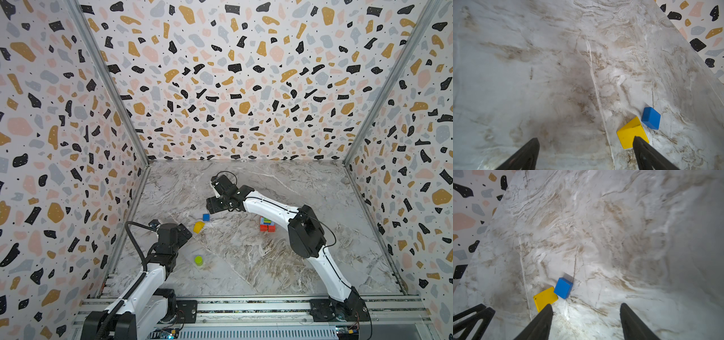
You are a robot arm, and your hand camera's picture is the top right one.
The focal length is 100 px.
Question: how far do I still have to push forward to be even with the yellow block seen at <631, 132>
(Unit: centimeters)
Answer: ~4.8 cm

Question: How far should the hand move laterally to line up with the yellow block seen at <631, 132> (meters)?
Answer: Right: 0.074 m

